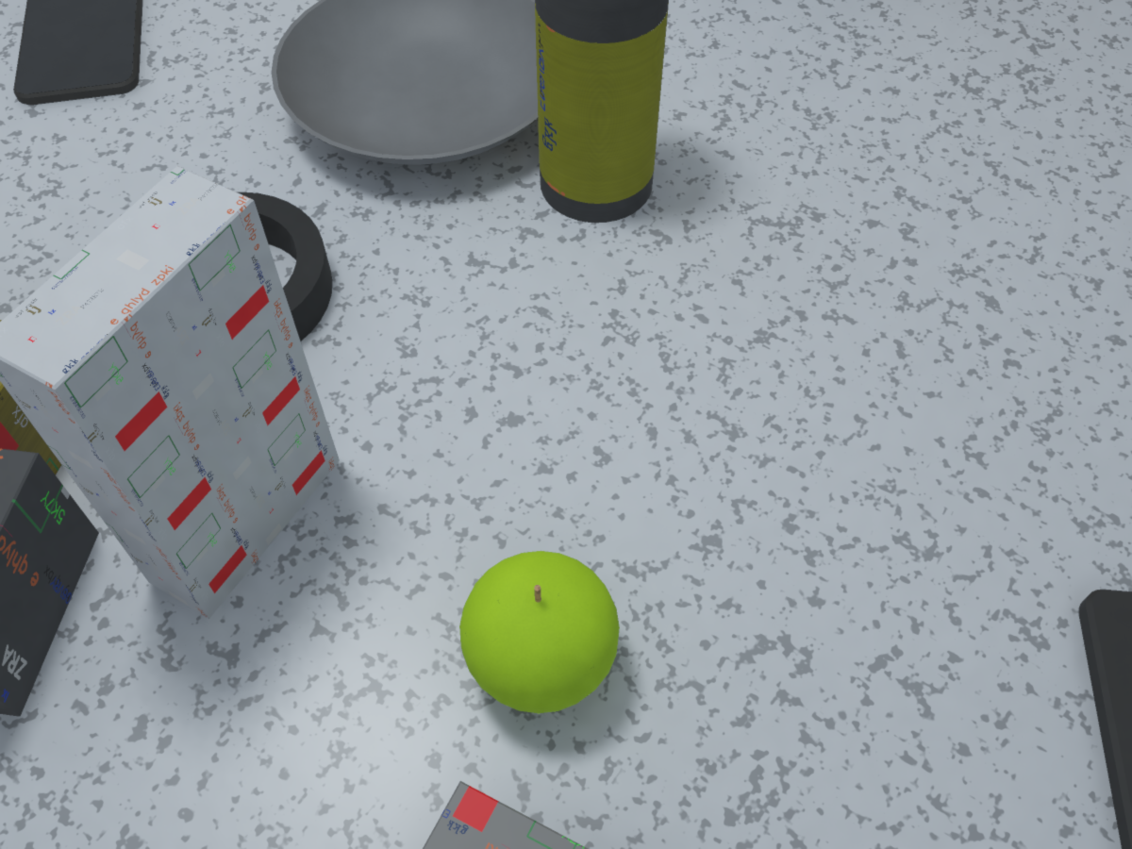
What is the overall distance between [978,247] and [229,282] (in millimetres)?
412

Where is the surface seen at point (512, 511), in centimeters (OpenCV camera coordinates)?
(-2.5, 4.1, 49.9)

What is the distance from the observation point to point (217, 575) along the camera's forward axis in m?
0.458

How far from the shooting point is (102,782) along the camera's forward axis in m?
0.429

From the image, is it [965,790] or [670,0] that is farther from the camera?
[670,0]

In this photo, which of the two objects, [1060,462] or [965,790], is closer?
[965,790]

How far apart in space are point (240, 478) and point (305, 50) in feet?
1.091

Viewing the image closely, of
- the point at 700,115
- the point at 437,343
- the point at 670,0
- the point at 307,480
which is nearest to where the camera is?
the point at 307,480

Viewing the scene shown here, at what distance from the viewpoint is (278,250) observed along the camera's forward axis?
59.3 cm

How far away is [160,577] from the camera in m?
0.456

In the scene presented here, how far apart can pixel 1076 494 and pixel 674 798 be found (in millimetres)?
243

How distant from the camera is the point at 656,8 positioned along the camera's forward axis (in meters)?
0.504

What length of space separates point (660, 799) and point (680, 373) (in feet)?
0.701

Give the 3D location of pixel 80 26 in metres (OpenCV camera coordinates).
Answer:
(-0.316, -0.259, 0.693)

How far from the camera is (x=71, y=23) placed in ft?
2.281

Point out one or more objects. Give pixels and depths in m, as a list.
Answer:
- bowl (410, 76): 0.671 m

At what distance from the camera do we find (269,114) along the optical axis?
65.7 cm

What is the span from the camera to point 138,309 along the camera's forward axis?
1.131 feet
